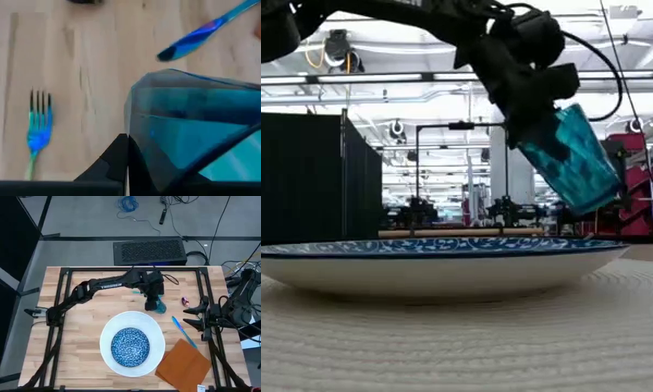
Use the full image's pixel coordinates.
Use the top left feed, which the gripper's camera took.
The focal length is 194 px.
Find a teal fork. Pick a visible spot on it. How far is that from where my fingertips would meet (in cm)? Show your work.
Where the fingertips would meet: pixel (131, 142), depth ~ 11.0 cm
Teal fork: pixel (37, 134), depth ~ 21.0 cm
Ahead = object depth - fingertip depth = 21.0 - 11.0 = 10.0 cm
Right of the fingertips ~ -9.3 cm
Down from the fingertips ~ 0.8 cm
Straight-line distance = sqrt(ahead**2 + right**2 + down**2) = sqrt(10.0**2 + (-9.3)**2 + 0.8**2) = 13.7 cm
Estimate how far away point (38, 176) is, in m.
0.206
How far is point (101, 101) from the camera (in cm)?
22.6
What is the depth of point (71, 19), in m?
0.243
